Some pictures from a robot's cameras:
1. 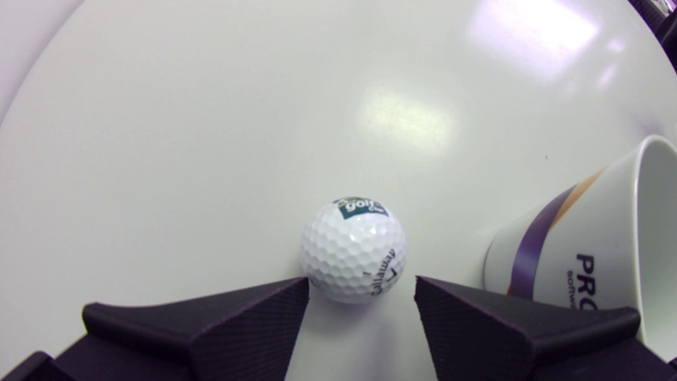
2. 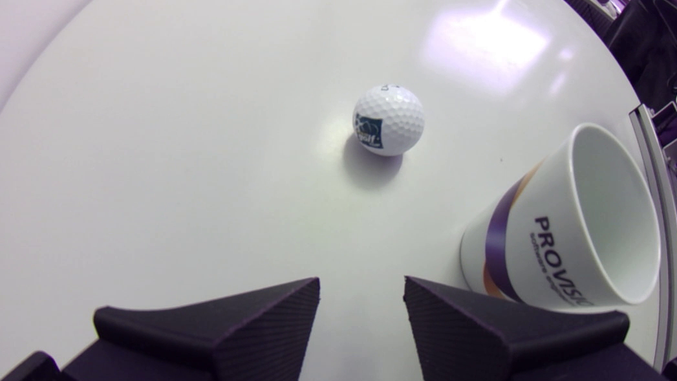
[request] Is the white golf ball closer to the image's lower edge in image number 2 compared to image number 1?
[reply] no
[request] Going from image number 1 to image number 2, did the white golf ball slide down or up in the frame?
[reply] up
